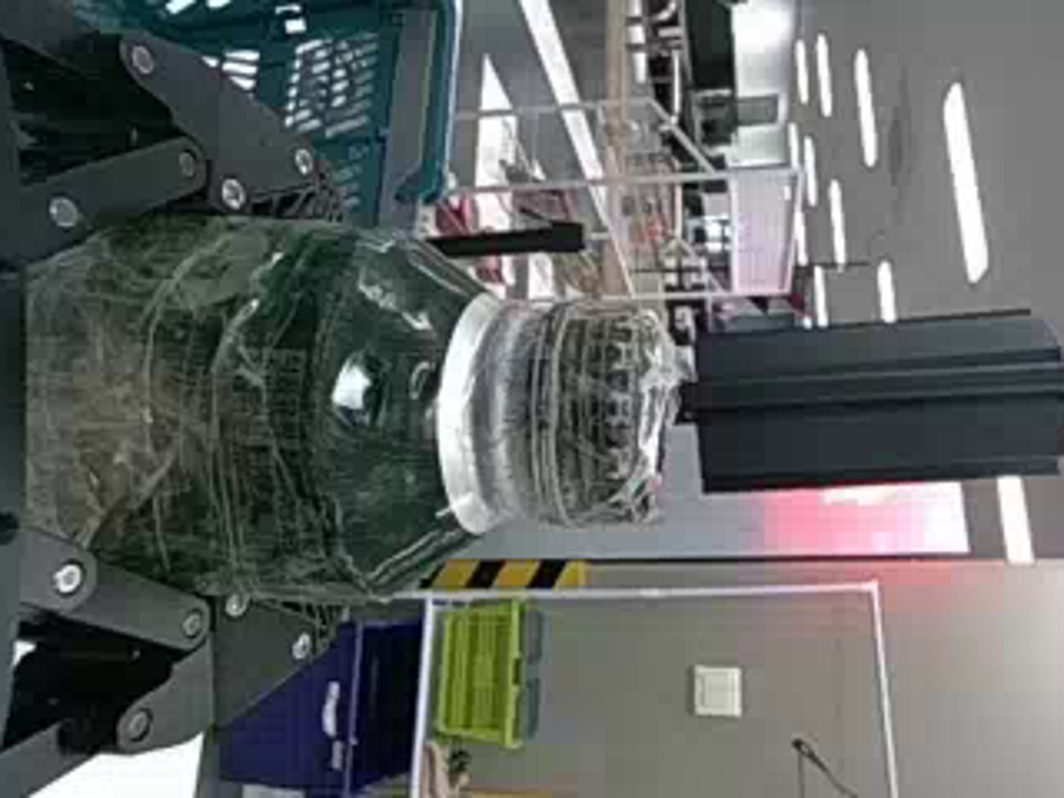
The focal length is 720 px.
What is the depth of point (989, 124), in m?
4.227
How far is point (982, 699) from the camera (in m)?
1.851
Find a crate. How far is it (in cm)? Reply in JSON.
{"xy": [493, 633], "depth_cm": 178.9}
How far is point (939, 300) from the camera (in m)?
4.857
